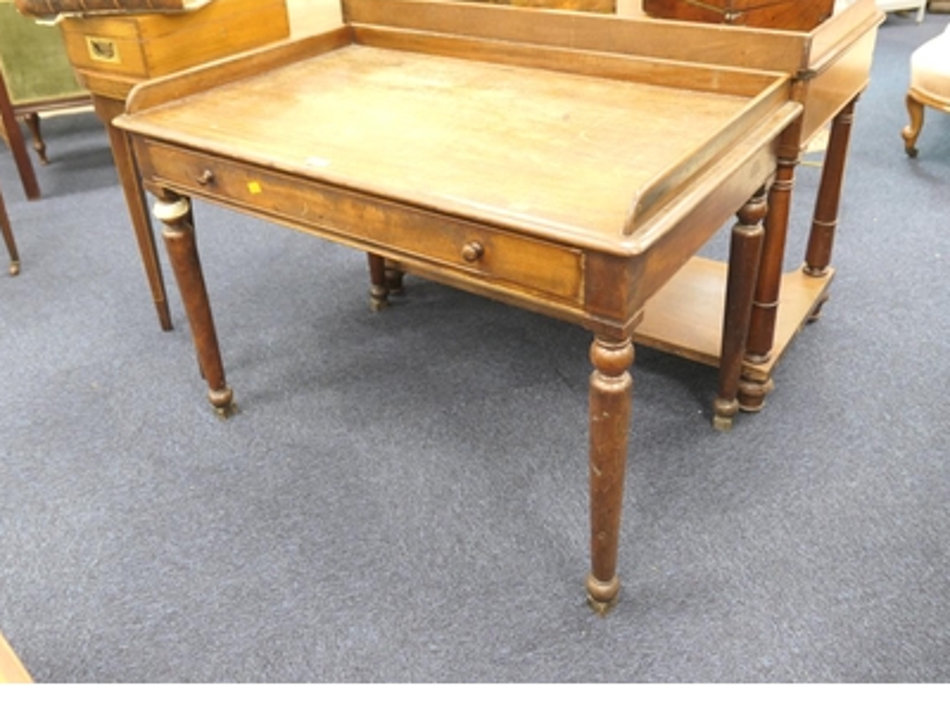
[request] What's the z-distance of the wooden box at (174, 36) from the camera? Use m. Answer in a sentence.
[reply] Measured from the camera, the wooden box at (174, 36) is 2.2 meters away.
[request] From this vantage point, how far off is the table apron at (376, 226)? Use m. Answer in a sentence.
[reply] The depth at the table apron at (376, 226) is 1.8 meters.
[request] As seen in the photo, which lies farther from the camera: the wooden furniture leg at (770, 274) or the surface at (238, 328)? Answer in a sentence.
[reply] From the camera's viewpoint, the farther of the wooden furniture leg at (770, 274) and the surface at (238, 328) is the surface at (238, 328).
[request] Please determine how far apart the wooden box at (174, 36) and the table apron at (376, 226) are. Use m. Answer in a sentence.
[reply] The wooden box at (174, 36) and the table apron at (376, 226) sit about 0.7 meters from each other.
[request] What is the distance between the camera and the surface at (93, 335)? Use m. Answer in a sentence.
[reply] The surface at (93, 335) has a depth from the camera of 2.7 meters.
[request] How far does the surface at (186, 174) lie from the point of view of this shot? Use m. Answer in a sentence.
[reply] Along the camera's viewing axis, the surface at (186, 174) is 2.0 meters out.
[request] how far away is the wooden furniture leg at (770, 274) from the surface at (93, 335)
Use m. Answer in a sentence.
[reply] From the surface at (93, 335) to the wooden furniture leg at (770, 274) it is 1.6 meters.
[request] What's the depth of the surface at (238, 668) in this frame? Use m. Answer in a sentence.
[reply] Relative to the camera, the surface at (238, 668) sits at a depth of 1.8 meters.
